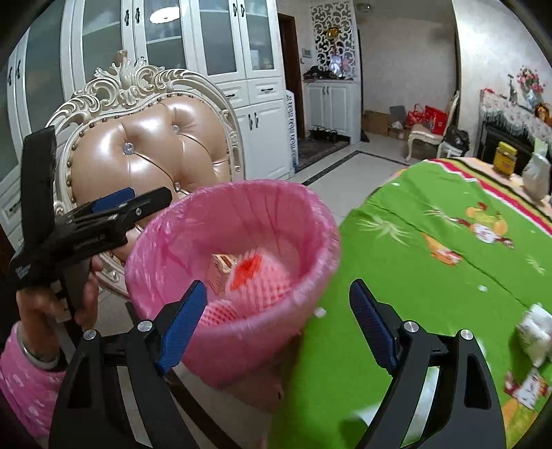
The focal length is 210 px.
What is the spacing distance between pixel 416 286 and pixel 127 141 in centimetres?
49.5

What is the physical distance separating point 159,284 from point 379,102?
13.846 feet

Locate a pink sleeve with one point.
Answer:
(25, 380)

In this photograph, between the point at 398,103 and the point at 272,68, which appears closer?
the point at 272,68

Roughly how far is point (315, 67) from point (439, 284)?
3.619 m

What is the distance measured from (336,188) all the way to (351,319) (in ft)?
6.138

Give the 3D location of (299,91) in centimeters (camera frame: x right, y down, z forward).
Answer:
(33.8, -211.3, 277.9)

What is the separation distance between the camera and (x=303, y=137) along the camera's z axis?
320.2 cm

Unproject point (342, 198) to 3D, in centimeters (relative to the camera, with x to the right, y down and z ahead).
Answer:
(56.1, -26.3, 178.7)

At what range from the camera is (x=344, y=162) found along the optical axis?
2.394 meters

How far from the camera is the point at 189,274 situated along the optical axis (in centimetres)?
32.5

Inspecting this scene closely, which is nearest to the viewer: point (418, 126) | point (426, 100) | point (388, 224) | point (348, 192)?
point (388, 224)

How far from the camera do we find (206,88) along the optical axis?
458 mm

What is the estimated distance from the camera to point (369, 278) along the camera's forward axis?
0.206 metres

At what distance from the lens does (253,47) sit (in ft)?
3.861

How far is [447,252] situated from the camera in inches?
8.39

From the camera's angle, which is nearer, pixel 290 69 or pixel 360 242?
pixel 360 242

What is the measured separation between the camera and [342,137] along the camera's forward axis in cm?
296.1
